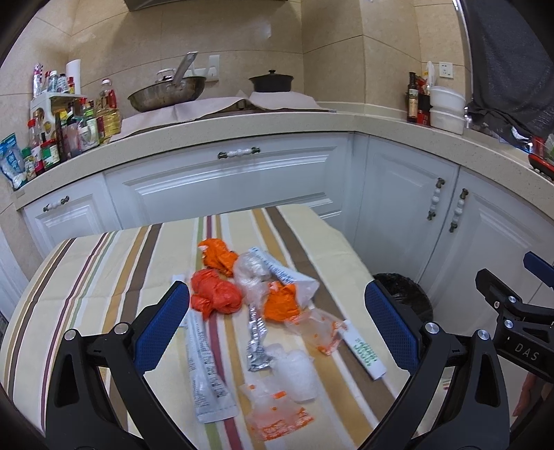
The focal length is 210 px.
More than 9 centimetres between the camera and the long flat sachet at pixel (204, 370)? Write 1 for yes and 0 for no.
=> 1
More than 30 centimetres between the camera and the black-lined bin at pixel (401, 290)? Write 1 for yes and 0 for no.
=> 1
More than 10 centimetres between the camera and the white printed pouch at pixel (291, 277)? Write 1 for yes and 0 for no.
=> 1
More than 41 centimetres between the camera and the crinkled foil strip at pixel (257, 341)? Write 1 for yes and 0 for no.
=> 0
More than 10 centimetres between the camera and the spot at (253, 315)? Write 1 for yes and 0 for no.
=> 1
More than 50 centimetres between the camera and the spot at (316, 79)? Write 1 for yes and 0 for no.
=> 1
